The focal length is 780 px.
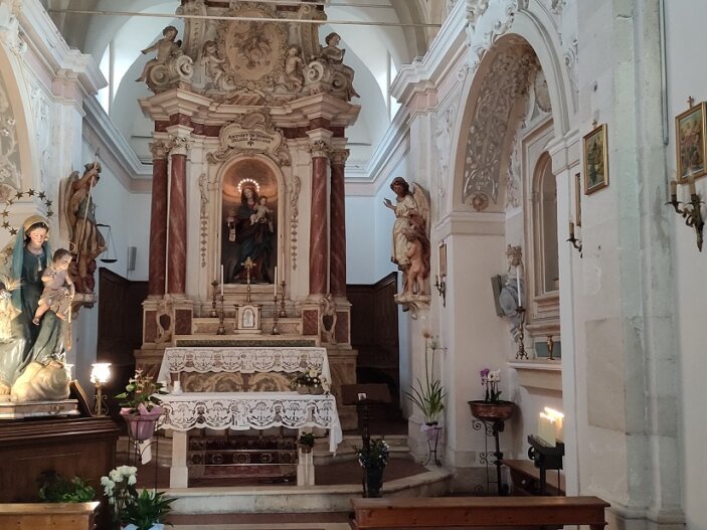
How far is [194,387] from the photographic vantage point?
10226 mm

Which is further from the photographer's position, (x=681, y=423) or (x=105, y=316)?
(x=105, y=316)

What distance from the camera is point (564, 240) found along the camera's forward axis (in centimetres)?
598

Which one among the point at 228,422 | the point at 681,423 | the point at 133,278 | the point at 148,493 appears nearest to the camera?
the point at 681,423

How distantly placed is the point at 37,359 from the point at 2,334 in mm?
328

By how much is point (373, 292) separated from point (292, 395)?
7.14m

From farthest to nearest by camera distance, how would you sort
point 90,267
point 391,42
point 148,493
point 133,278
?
point 133,278 → point 391,42 → point 90,267 → point 148,493

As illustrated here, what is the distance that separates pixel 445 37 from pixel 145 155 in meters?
8.34

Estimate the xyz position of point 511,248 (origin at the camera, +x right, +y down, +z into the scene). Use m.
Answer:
(1.83, -0.19, 9.22)

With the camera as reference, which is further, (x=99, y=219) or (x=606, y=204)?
(x=99, y=219)

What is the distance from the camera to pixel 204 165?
11.6 metres

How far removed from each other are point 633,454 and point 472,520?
104 centimetres

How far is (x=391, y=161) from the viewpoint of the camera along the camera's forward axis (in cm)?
1390

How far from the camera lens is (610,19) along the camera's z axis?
4919mm

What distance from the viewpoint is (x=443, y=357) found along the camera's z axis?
32.4 feet

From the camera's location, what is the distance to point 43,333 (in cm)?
598

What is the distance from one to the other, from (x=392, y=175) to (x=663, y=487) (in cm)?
980

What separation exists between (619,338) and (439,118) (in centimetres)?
602

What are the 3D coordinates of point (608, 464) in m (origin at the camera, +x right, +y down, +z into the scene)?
(1.55, 1.21, 4.85)

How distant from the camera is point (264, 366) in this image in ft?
34.1

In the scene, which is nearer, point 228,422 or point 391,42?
point 228,422

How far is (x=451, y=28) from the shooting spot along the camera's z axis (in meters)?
9.16

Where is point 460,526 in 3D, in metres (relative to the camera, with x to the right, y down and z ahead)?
(0.58, 1.44, 4.35)
